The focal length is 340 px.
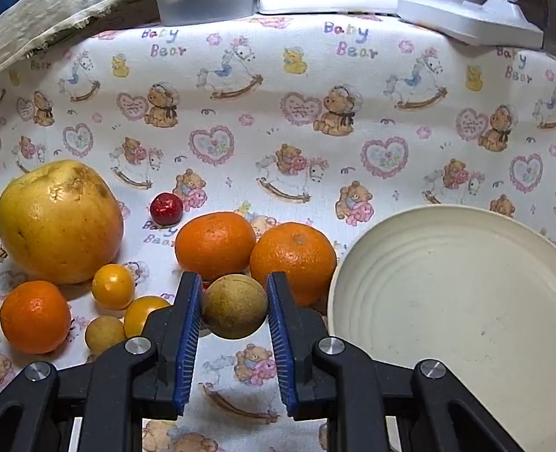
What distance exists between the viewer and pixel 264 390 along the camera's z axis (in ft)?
0.515

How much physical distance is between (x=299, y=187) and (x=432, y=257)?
115 mm

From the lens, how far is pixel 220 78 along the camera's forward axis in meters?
0.217

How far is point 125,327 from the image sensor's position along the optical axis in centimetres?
16.1

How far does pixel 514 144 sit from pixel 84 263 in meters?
0.326

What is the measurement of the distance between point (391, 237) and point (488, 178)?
0.347 ft

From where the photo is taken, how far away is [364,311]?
7.34 inches

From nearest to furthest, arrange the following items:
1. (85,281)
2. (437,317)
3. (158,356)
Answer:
(158,356)
(437,317)
(85,281)

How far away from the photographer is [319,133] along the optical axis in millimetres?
237

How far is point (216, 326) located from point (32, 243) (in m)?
0.134

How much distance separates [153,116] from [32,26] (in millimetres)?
131

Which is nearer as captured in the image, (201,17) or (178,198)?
(201,17)

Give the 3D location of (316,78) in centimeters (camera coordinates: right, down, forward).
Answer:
(2.8, -9.9, 21.2)

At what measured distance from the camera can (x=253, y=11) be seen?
233 mm

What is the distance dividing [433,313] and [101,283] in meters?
0.199

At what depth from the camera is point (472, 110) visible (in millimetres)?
210

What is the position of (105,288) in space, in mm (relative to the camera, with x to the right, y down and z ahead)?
(-100, 39, 178)

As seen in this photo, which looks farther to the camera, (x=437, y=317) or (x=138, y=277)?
(x=138, y=277)

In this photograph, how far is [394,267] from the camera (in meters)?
0.216

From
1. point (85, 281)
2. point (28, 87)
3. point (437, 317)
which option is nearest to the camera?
point (437, 317)

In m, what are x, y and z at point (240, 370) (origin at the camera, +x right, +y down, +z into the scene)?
(-0.018, 0.076, 0.165)

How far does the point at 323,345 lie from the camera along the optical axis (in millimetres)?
84

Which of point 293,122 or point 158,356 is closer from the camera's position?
point 158,356
